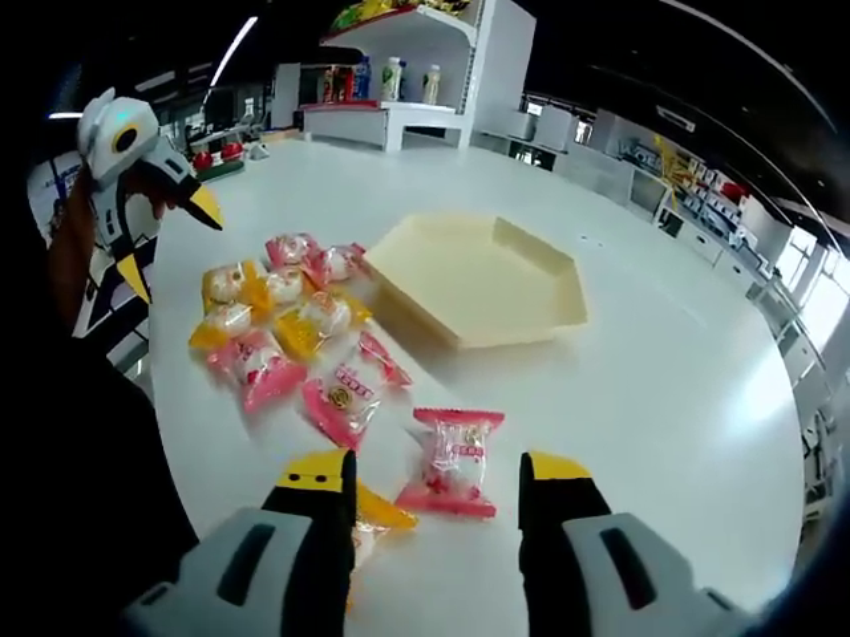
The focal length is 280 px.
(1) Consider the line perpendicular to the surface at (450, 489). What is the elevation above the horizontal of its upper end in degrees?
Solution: 62
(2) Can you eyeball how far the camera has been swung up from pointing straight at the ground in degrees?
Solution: 46
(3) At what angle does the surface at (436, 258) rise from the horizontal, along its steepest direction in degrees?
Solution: 3
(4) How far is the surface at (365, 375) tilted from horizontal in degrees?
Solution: 14
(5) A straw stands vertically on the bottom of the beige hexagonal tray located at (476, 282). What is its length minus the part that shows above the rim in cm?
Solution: 2.8
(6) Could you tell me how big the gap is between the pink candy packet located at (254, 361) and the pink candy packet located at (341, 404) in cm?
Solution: 1.0
